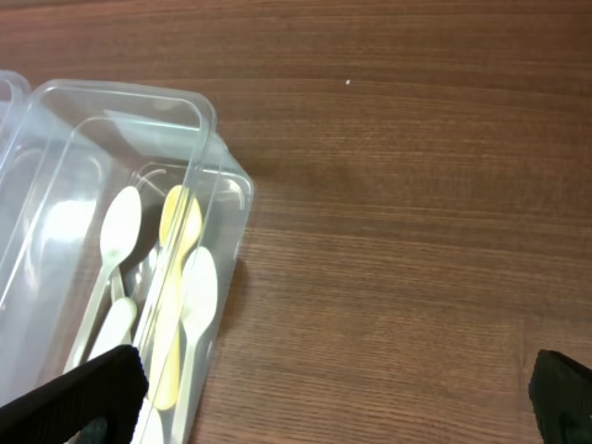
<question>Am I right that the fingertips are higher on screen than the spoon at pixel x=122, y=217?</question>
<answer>No.</answer>
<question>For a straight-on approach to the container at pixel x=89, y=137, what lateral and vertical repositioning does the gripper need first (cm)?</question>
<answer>left 18.3 / up 0.6</answer>
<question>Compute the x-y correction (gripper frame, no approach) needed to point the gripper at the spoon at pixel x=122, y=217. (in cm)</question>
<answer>left 16.4 / down 5.2</answer>
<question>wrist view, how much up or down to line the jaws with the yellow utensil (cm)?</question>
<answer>down 14.2</answer>
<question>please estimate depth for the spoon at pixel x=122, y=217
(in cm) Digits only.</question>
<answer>30.2</answer>
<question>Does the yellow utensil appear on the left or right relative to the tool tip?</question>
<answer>left</answer>
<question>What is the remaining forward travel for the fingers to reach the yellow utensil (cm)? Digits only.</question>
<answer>13.2</answer>
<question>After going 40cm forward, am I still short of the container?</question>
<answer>No.</answer>
